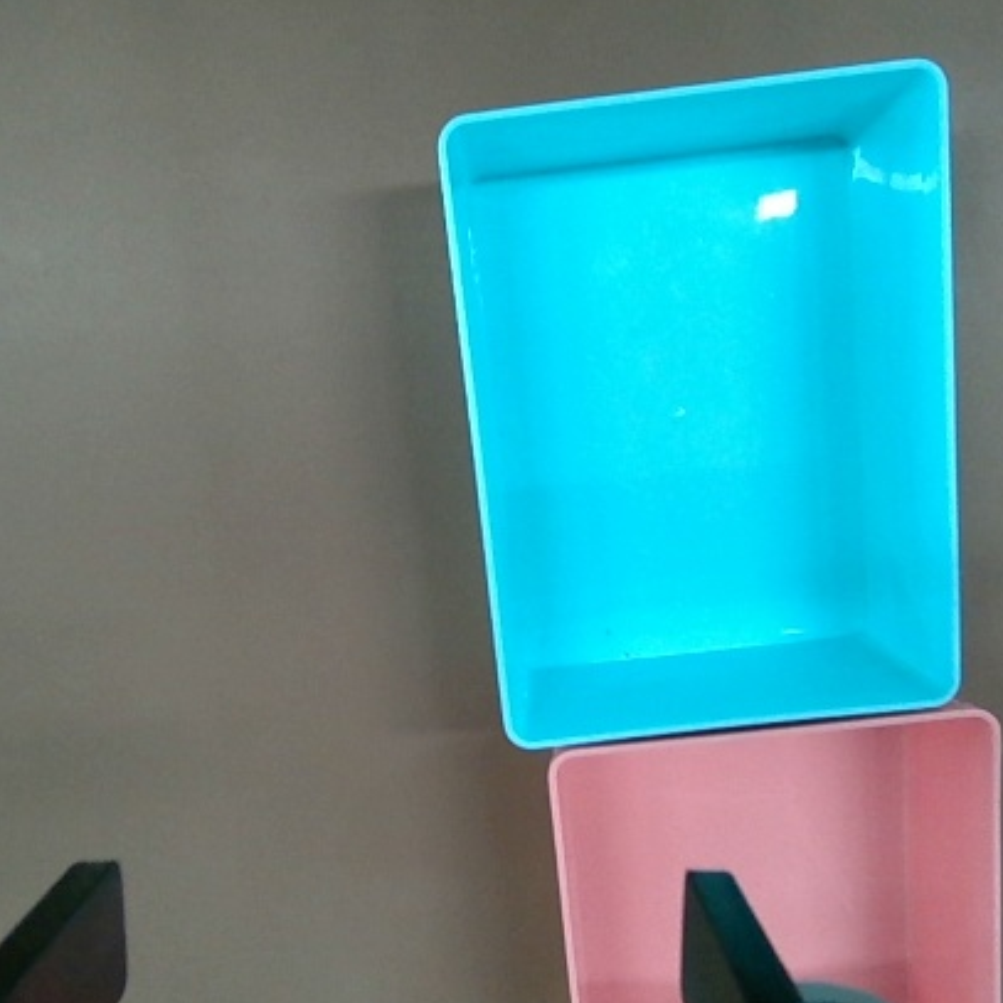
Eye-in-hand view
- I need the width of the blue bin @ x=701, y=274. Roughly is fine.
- approximately 10 in
